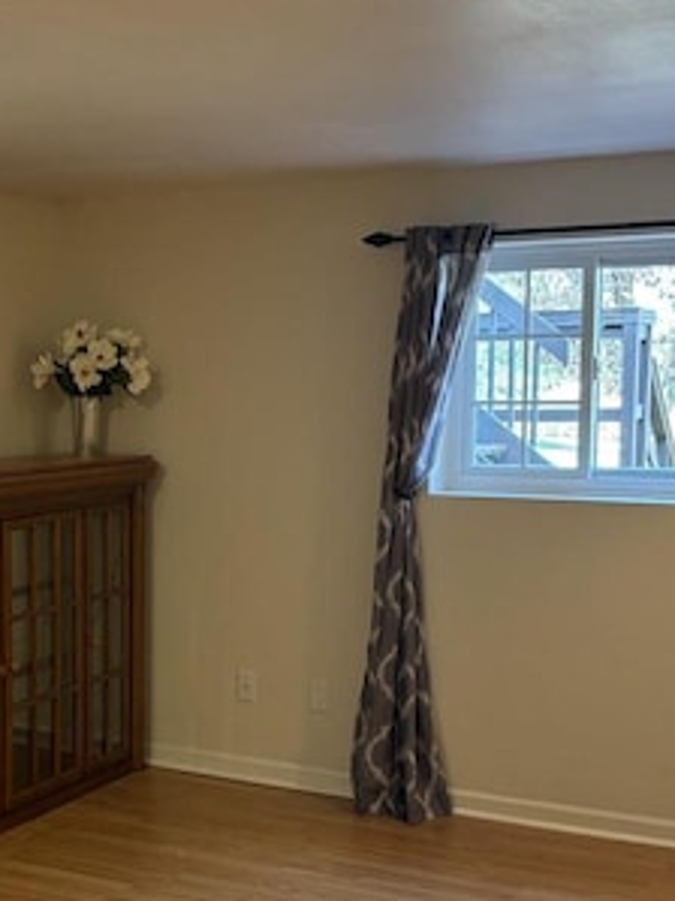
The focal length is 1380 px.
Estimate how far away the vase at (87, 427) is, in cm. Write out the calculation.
Edges: (87, 396), (87, 458)
Physical size ≈ 23.0 cm
Size in pixels = 458 - 396 = 62 px
Depth = focal length × physical size / size in pixels = 1380 × 23.0 / 62 = 511.9 cm
